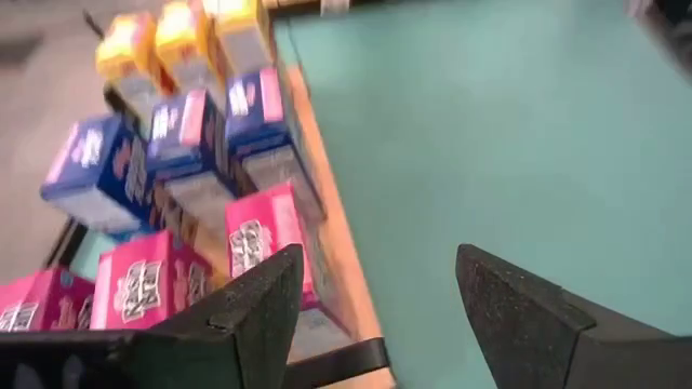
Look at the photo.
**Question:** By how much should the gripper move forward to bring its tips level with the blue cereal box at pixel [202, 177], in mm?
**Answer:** 141 millimetres

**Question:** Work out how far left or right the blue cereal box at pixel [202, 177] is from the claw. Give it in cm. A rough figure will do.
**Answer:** 11 centimetres left

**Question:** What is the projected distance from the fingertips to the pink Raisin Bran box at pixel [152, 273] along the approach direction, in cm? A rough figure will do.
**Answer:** 6 centimetres

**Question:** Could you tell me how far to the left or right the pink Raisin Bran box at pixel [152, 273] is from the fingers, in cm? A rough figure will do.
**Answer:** 11 centimetres left

